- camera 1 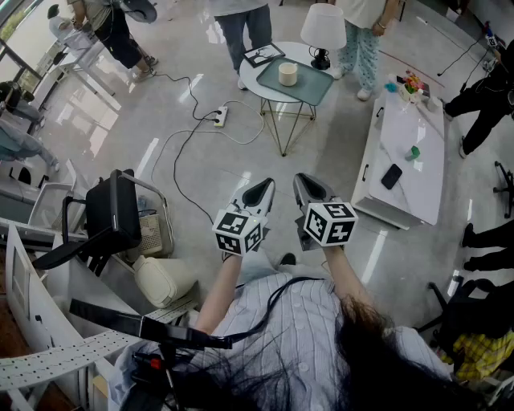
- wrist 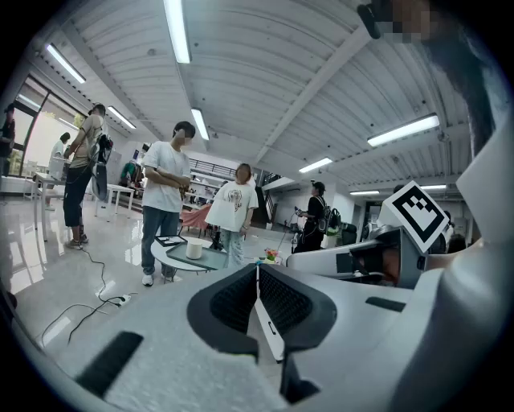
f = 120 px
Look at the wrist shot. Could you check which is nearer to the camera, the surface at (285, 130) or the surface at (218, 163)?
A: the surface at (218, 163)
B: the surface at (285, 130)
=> B: the surface at (285, 130)
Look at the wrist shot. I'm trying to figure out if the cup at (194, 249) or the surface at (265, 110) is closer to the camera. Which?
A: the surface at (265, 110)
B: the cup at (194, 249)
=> B: the cup at (194, 249)
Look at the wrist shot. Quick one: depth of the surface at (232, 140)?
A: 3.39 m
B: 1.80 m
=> A: 3.39 m
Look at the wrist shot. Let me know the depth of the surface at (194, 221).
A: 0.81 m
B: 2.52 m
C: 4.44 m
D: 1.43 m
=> B: 2.52 m
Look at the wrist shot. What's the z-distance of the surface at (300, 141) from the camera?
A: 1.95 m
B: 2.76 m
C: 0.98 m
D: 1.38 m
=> B: 2.76 m
